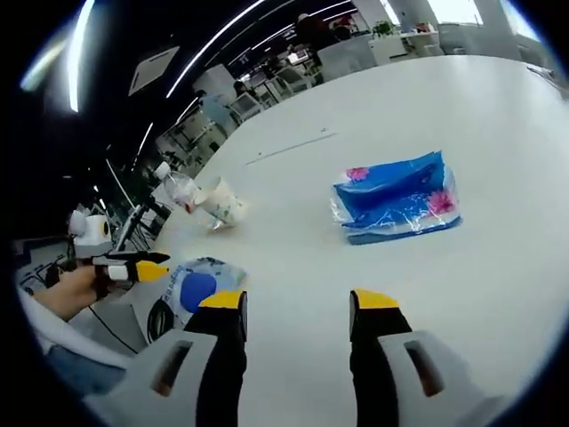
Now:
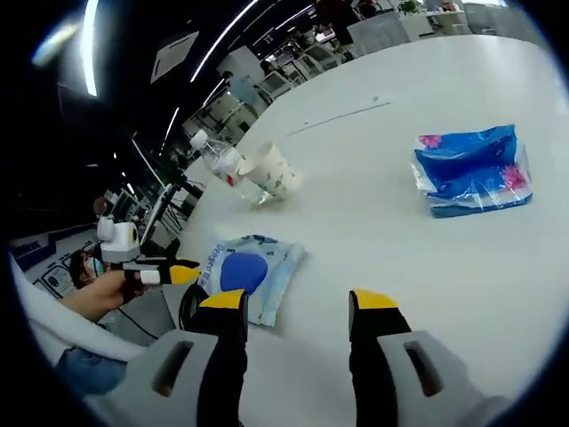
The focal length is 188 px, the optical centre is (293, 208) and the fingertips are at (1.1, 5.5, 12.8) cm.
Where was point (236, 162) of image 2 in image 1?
[193, 193]
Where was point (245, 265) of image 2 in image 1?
[200, 283]
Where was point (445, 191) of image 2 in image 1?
[363, 221]
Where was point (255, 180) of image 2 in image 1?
[208, 209]
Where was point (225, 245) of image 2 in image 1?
[184, 266]
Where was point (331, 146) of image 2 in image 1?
[276, 178]
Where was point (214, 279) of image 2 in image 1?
[175, 296]
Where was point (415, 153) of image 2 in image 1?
[335, 188]
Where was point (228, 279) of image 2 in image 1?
[187, 296]
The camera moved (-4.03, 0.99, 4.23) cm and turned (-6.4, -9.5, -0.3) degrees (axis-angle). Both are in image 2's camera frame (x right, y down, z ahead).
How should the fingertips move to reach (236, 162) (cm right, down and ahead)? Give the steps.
Match in image 1: (193, 193)
Lens distortion: too large to triangulate
Depth by eye ≈ 30.2 cm
Right of the camera ≈ -9.6 cm
Down from the camera ≈ -7.7 cm
From the fingertips = (right, down, depth) − fingertips = (-9.6, -7.7, 30.2) − (1.1, 5.5, 12.8) = (-10.7, -13.2, 17.4) cm
Is that point where the fingertips would close? no
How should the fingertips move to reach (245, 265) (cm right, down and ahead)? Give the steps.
Match in image 1: (200, 283)
Lens distortion: too large to triangulate
Depth by eye ≈ 25.2 cm
Right of the camera ≈ -6.8 cm
Down from the camera ≈ 8.2 cm
From the fingertips = (right, down, depth) − fingertips = (-6.8, 8.2, 25.2) − (1.1, 5.5, 12.8) = (-7.9, 2.7, 12.4) cm
Is that point where the fingertips would close? no
